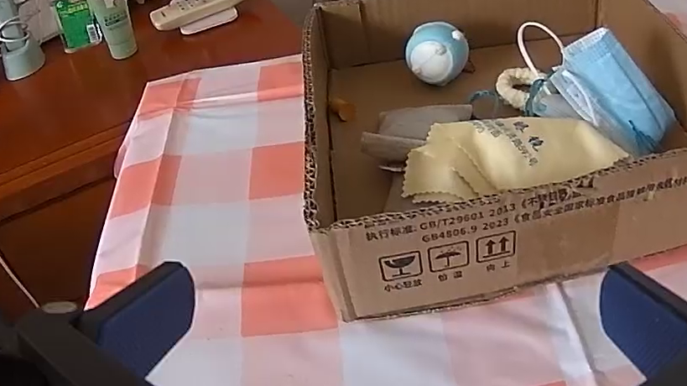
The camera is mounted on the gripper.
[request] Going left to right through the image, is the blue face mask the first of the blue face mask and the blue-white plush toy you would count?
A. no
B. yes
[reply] A. no
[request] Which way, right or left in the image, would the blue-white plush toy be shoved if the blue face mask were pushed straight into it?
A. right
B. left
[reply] B. left
